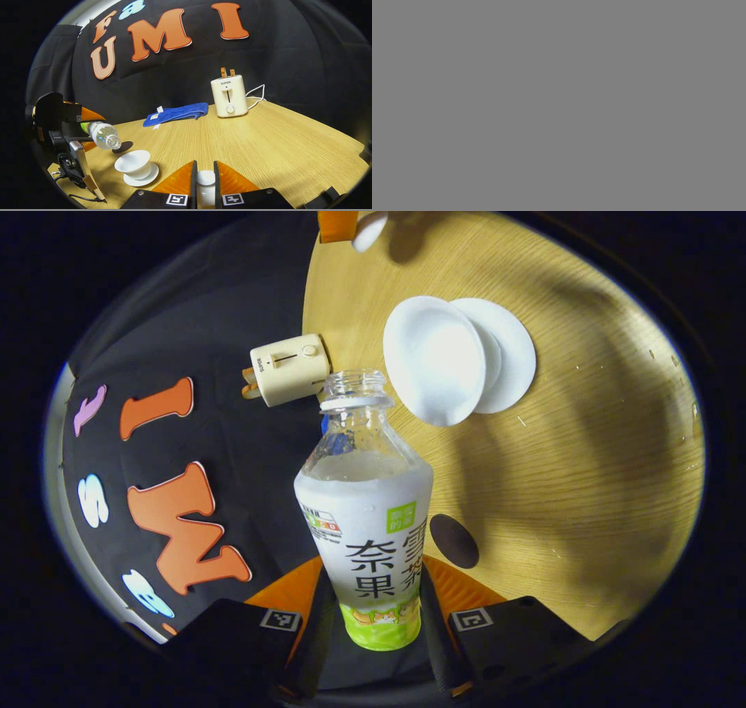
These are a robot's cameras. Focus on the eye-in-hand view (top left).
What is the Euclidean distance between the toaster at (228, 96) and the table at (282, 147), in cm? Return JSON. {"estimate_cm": 28.4}
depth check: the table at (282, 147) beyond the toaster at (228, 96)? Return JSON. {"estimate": false}
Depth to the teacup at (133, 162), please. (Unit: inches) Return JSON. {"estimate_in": 8.4}
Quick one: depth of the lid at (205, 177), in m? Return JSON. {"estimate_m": 0.102}
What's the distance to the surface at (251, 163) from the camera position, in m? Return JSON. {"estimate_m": 0.176}
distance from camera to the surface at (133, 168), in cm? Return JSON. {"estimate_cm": 17.4}
